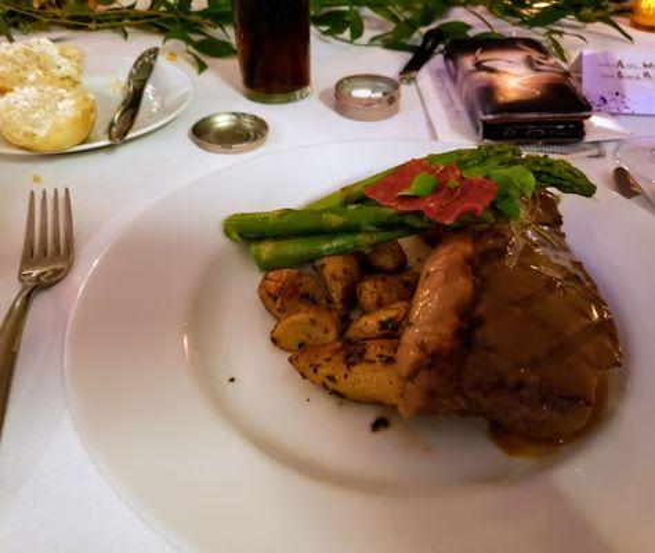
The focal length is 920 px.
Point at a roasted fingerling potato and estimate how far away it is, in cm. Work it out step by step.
Location: (353, 369)
Endpoints: (289, 358), (398, 378)
Size in pixels = √((398 - 289)² + (378 - 358)²) = 111 px
Actual size ≈ 5.4 cm
Depth = focal length × actual size / size in pixels = 920 × 5.4 / 111 = 44.8 cm
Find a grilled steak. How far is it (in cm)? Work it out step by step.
Location: (509, 329)
Endpoints: (506, 429), (542, 194)
Size in pixels = √((542 - 506)² + (429 - 194)²) = 238 px
Actual size ≈ 11.2 cm
Depth = focal length × actual size / size in pixels = 920 × 11.2 / 238 = 43.3 cm
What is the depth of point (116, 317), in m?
0.458
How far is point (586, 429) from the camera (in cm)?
43.5
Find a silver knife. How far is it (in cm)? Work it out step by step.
Location: (133, 96)
Endpoints: (114, 143), (151, 49)
Size in pixels = √((151 - 114)² + (143 - 49)²) = 101 px
Actual size ≈ 7.2 cm
Depth = focal length × actual size / size in pixels = 920 × 7.2 / 101 = 65.6 cm
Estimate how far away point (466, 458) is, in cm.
43.5
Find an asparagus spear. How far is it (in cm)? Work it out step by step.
Location: (431, 158)
Endpoints: (310, 205), (520, 150)
Size in pixels = √((520 - 310)² + (205 - 150)²) = 217 px
Actual size ≈ 12.5 cm
Depth = focal length × actual size / size in pixels = 920 × 12.5 / 217 = 53.0 cm
